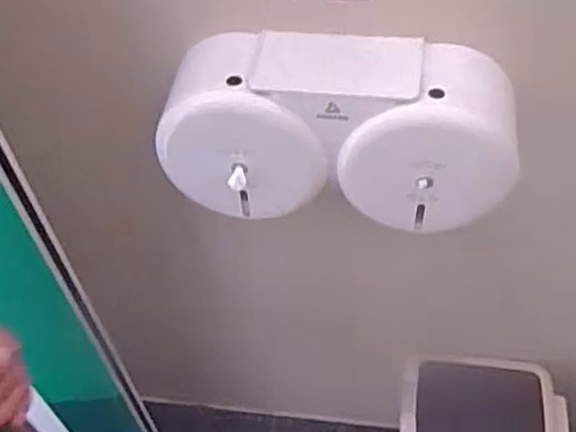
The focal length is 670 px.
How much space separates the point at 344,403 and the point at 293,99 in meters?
0.920

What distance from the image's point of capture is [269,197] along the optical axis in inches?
28.56

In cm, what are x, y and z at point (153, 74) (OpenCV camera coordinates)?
(-14.6, -15.4, 74.9)

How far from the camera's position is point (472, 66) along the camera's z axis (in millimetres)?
655

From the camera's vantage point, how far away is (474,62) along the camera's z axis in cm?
65.7

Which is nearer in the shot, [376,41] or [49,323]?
[376,41]

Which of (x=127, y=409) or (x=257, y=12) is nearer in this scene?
(x=257, y=12)

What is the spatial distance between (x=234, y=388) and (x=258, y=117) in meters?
0.924

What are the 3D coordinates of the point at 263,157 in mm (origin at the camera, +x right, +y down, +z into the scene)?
(-25, -59, 687)

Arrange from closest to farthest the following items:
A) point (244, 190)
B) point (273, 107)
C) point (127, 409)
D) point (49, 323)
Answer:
1. point (273, 107)
2. point (244, 190)
3. point (49, 323)
4. point (127, 409)

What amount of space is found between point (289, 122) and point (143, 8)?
191mm

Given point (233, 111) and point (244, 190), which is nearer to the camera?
point (233, 111)

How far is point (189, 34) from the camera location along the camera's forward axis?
2.327ft

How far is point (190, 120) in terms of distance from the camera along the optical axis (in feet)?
2.189

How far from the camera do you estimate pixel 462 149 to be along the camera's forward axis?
2.083 ft

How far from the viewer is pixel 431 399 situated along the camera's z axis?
106.2cm

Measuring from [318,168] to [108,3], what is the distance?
0.263m

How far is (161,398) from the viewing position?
143.7cm

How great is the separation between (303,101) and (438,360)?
2.083 feet

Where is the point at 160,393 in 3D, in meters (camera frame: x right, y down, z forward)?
(-0.277, 0.386, 1.439)

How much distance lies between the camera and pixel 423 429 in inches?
40.63

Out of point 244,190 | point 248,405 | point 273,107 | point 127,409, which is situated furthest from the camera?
point 248,405

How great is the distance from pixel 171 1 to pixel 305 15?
0.436 ft
